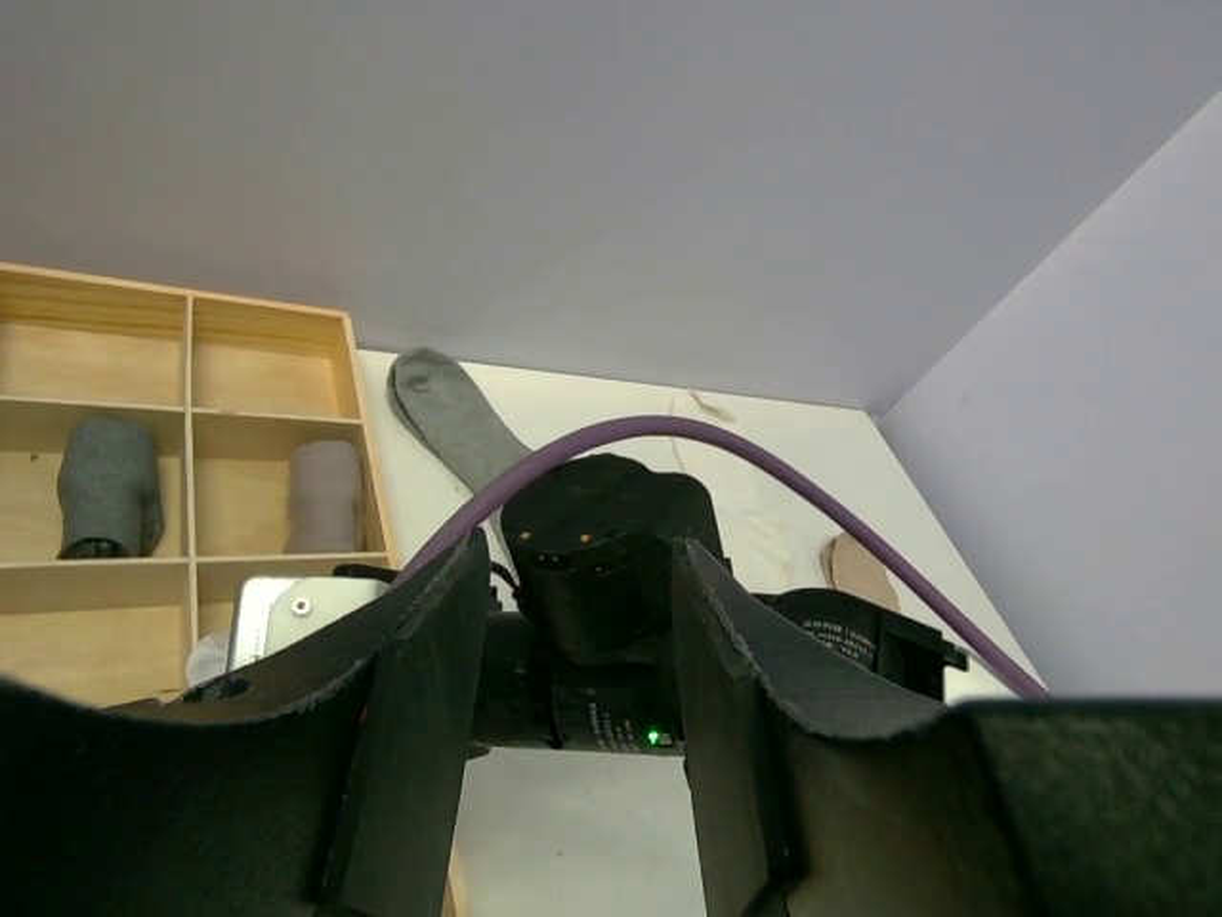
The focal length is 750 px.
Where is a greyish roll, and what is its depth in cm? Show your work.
Position in the image: (325, 469)
Opposite edges: (289, 497), (363, 497)
Size in pixels = 363 − 289 = 74 px
True size ≈ 4.5 cm
Distance = focal length × true size / size in pixels = 750 × 4.5 / 74 = 45.6 cm
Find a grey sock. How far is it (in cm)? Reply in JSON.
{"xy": [107, 486], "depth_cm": 40.6}
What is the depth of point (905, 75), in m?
0.581
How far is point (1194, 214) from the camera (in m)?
0.727
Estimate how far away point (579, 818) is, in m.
0.464
